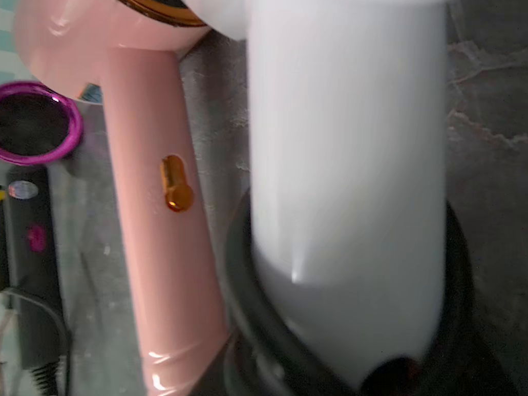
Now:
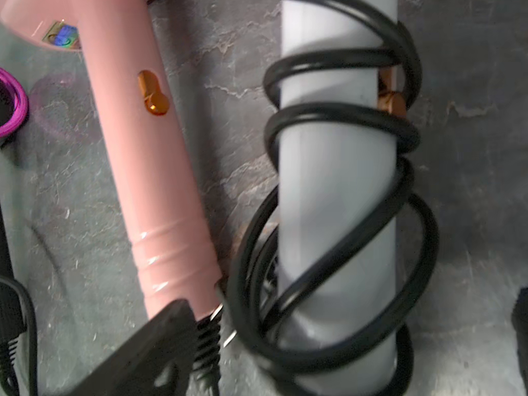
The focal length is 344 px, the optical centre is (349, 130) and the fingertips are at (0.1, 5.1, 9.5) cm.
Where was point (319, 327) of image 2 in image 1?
out of view
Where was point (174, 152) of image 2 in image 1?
[195, 256]
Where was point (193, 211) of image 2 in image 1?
[210, 328]
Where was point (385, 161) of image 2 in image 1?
out of view
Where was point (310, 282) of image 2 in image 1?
out of view
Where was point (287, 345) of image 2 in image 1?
out of view
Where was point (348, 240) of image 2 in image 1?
out of view
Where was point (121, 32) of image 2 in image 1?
[144, 111]
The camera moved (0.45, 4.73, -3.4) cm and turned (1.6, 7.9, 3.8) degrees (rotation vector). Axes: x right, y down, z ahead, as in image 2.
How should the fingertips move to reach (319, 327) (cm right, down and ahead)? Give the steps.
Match in image 1: out of view, so can't triangulate
Estimated depth ≈ 8.6 cm
Right of the camera ≈ -0.8 cm
Down from the camera ≈ 4.6 cm
Offset = (right, down, depth) − fingertips = (-0.8, 4.6, 8.6) − (0.1, 5.1, 9.5) = (-0.9, -0.5, -0.9) cm
Between the fingers? yes
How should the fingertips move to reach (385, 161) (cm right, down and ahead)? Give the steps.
Match in image 1: out of view, so can't triangulate
Estimated depth ≈ 8.9 cm
Right of the camera = (x − centre x) × depth ÷ focal length = (385 − 349) × 8.9 ÷ 344 = 0.9 cm
Down from the camera = (y − centre y) × depth ÷ focal length = (161 − 130) × 8.9 ÷ 344 = 0.8 cm
Offset = (right, down, depth) − fingertips = (0.9, 0.8, 8.9) − (0.1, 5.1, 9.5) = (0.8, -4.3, -0.6) cm
Between the fingers? no
